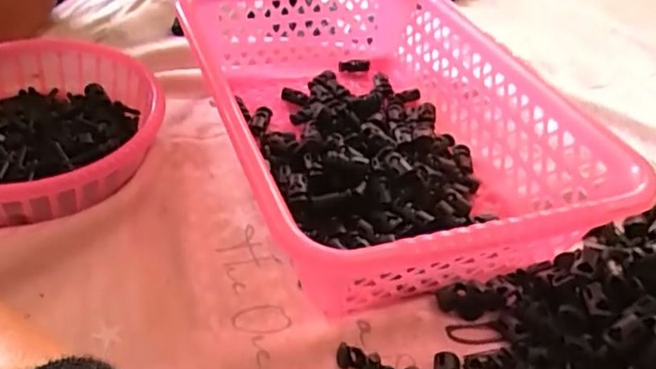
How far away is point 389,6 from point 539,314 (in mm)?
299

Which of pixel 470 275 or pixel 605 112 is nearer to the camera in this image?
pixel 470 275

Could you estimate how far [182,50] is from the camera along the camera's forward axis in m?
0.503

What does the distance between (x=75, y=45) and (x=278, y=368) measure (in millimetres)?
282

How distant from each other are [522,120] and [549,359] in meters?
0.166

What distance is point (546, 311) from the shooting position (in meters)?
0.339

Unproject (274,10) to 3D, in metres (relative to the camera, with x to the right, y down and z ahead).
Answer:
(-0.045, -0.145, 0.501)

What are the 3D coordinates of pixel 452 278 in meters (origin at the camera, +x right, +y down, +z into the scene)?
(0.069, 0.053, 0.352)

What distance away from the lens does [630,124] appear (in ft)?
1.703

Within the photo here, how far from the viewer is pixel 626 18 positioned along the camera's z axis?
27.35 inches

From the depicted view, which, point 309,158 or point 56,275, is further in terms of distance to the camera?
point 309,158

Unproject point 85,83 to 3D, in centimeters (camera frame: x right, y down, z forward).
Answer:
(-19.1, -7.9, 46.0)

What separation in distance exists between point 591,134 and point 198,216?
0.243 meters

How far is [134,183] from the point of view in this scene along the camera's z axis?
390mm

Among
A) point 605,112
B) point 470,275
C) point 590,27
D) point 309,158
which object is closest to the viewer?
point 470,275

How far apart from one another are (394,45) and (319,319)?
298 mm

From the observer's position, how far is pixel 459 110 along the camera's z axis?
1.547ft

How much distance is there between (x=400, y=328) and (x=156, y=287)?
0.136 metres

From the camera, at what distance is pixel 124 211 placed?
37.5cm

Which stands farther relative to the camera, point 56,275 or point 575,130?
point 575,130

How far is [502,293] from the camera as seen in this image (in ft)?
1.164

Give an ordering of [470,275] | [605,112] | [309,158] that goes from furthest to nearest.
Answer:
[605,112] > [309,158] > [470,275]

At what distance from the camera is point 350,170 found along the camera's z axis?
1.308ft
